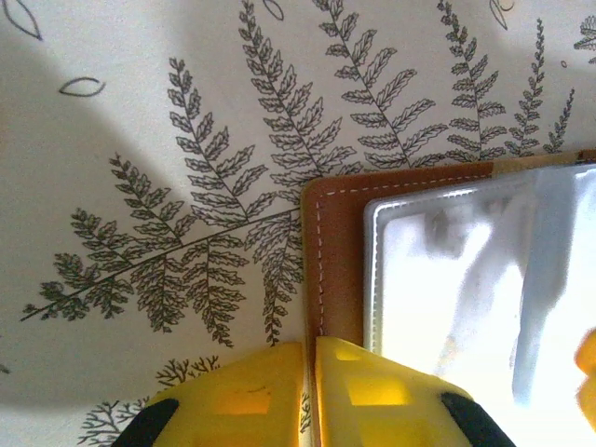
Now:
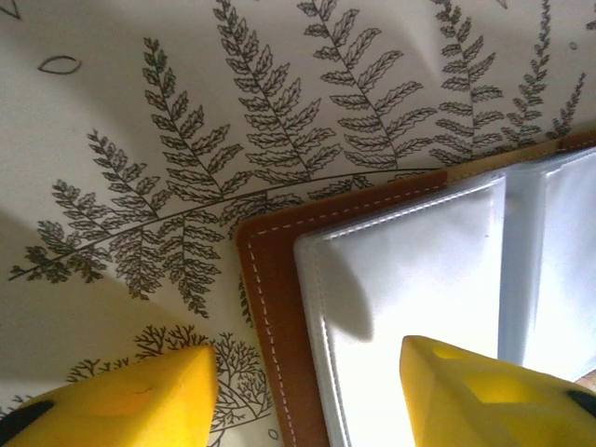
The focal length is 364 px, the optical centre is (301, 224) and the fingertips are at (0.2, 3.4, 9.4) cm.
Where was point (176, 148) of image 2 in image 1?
[201, 171]
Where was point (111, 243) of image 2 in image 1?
[132, 274]
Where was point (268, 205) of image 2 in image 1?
[292, 226]
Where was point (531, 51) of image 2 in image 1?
[528, 69]
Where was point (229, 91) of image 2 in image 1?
[254, 111]
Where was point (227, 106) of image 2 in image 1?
[252, 126]
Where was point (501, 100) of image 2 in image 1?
[504, 115]
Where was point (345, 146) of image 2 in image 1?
[364, 164]
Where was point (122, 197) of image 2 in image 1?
[145, 225]
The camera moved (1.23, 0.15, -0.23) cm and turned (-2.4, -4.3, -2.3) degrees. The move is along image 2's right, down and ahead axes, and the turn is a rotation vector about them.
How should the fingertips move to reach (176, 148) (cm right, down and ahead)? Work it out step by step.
In image 1: (201, 171)
Lens distortion: small
With the camera's turn undone = (201, 171) rotated by (2.4, 4.3, 2.3) degrees = (232, 153)
Parallax in x = 232 - 176 = 56 px
Pixels from centre = 232 - 301 = -69 px
Depth = (focal length * move right - pixels from centre * move ahead) / parallax = (364 * 1.23 - (-69) * (-0.23)) / 56 = (447.72 - 15.87) / 56 = 431.85 / 56 = 7.7 cm
Right of the camera = (x - centre x) * depth / focal length = (176 - 301) * 7.7 / 364 = -2.6 cm
Down from the camera = (y - centre y) * depth / focal length = (148 - 224) * 7.7 / 364 = -1.6 cm
Offset = (right, down, depth) - fingertips = (-2.6, -1.6, 7.7) - (0.2, 3.4, 9.4) = (-2.8, -5.0, -1.7) cm
If I closed now, would that point be between the fingertips? no
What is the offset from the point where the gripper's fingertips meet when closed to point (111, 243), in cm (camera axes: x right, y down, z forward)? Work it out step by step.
In image 1: (132, 274)
Lens distortion: small
With the camera's turn undone = (132, 274) rotated by (2.4, 4.3, 2.3) degrees = (163, 251)
Parallax in x = 163 - 111 = 52 px
Pixels from centre = 163 - 301 = -138 px
Depth = (focal length * move right - pixels from centre * move ahead) / parallax = (364 * 1.23 - (-138) * (-0.23)) / 52 = (447.72 - 31.74) / 52 = 415.98 / 52 = 8.0 cm
Right of the camera = (x - centre x) * depth / focal length = (111 - 301) * 8.0 / 364 = -4.2 cm
Down from the camera = (y - centre y) * depth / focal length = (243 - 224) * 8.0 / 364 = 0.4 cm
Offset = (right, down, depth) - fingertips = (-4.2, 0.4, 8.0) - (0.2, 3.4, 9.4) = (-4.4, -3.0, -1.4) cm
If I closed now, would that point be between the fingertips? no
